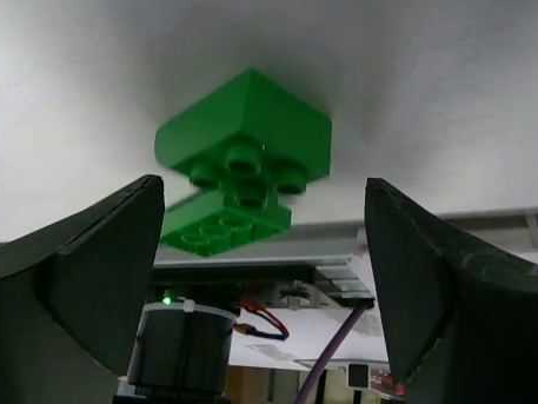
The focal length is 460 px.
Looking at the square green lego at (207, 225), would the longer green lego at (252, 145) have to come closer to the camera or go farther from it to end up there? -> farther
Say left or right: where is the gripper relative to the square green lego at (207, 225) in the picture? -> right
